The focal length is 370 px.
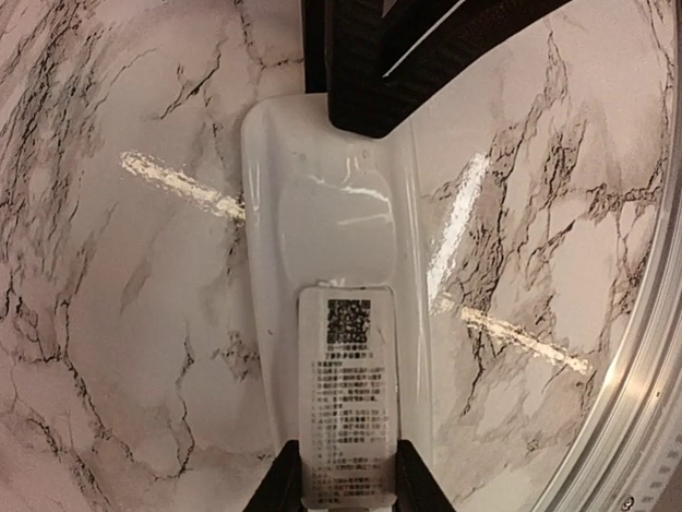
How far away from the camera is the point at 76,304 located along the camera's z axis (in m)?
0.103

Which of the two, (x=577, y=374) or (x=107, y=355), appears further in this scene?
(x=577, y=374)

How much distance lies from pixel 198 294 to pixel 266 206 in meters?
0.035

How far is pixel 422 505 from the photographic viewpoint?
0.059 m

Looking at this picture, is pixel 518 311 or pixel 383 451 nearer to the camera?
pixel 383 451

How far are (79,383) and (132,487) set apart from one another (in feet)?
0.150

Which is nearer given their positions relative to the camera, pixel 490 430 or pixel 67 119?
pixel 67 119

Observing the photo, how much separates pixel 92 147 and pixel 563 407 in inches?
8.09

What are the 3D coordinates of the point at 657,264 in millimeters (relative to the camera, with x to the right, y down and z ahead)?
(150, 3, 130)

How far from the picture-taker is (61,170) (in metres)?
0.101

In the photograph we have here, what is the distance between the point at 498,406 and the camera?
0.122m

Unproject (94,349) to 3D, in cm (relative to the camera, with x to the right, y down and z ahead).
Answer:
(-8.5, 3.2, 10.5)

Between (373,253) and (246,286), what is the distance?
4.0cm

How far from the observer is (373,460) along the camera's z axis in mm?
80

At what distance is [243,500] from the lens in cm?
11.2

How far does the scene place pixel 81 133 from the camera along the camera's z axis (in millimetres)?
101

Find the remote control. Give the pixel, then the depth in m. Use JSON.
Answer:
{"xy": [348, 405], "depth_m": 0.084}

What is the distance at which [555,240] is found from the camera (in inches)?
4.81
